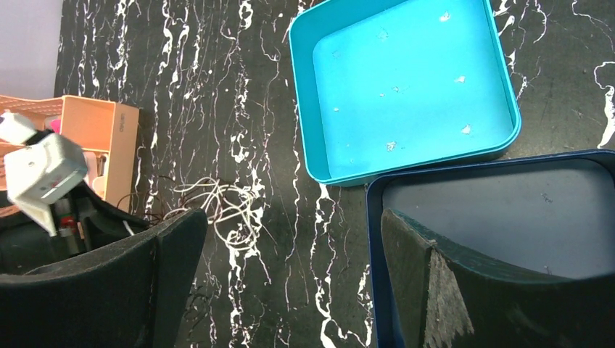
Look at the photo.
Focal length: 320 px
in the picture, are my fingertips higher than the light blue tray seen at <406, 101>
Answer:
no
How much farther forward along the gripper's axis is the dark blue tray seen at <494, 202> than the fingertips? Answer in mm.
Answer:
about 76 mm
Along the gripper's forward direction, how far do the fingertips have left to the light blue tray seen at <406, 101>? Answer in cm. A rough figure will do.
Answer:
about 18 cm
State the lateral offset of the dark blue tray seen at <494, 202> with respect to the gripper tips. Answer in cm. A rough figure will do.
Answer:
17 cm right
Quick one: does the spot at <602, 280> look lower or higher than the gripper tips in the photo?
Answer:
lower
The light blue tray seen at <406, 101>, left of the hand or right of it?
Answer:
right
